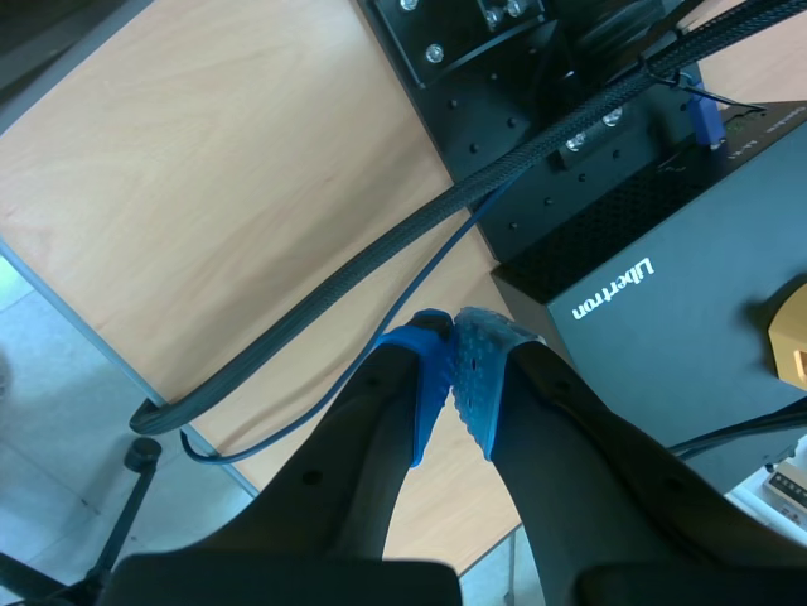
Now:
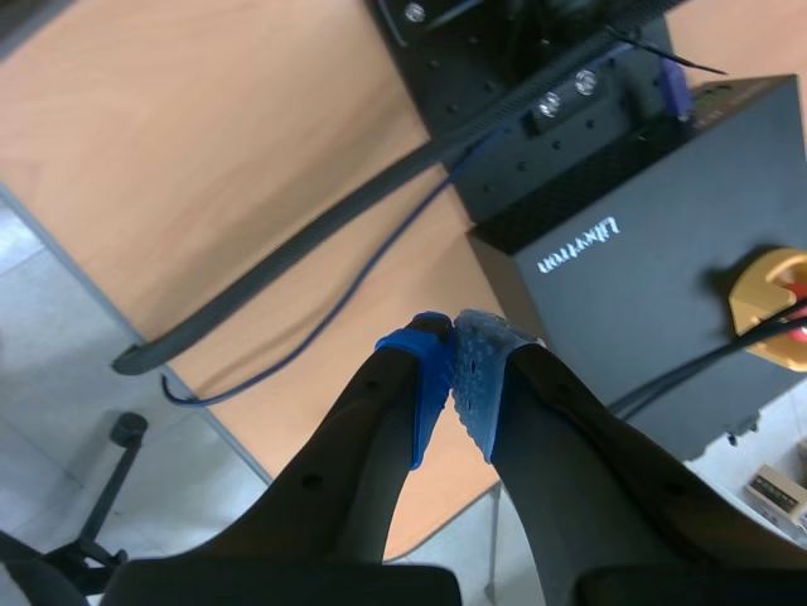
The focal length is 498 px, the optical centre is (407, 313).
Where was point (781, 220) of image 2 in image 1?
out of view
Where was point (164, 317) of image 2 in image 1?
[183, 376]
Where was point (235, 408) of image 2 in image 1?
[257, 462]
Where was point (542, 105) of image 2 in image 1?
[569, 141]
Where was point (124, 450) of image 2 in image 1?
[139, 475]
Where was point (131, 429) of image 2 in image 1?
[145, 455]
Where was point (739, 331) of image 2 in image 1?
[779, 363]
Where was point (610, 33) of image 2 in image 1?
[649, 77]
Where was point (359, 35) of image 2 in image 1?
[376, 78]
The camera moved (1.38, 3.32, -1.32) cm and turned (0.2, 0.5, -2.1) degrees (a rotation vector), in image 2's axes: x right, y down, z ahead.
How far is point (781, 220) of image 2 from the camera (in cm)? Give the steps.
In image 1: out of view, so can't triangulate
Depth by eye ≈ 34.8 cm
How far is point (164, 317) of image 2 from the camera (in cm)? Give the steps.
In image 1: (183, 376)
Lens distortion: small
Corrected for the turn = (183, 376) rotated by (-0.2, -0.5, 2.1) degrees = (175, 370)
Parallax in y = 370 - 317 = 53 px
Pixels from centre = 370 - 313 = 57 px
Depth = (focal length * move down - pixels from centre * move ahead) / parallax = (498 * 3.32 - 57 * (-1.32)) / 53 = (1653.36 - (-75.24)) / 53 = 1728.6 / 53 = 32.6 cm
